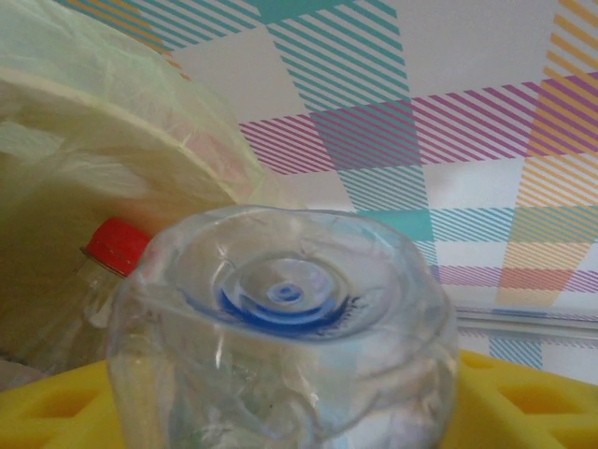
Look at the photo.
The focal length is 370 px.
The red-capped bottle at <112, 248> right of the gripper? (yes/no)
No.

